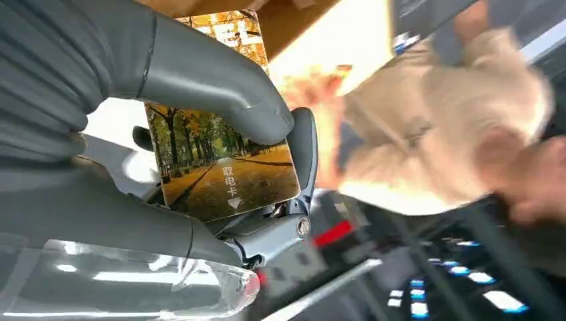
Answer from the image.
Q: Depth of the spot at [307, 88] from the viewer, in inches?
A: Close to 20.0 inches.
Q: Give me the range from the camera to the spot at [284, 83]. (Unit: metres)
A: Close to 0.480 metres.
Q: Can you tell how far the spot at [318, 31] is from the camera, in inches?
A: Its depth is about 16.2 inches.
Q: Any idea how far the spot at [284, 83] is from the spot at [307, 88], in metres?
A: Roughly 0.050 metres in a straight line.
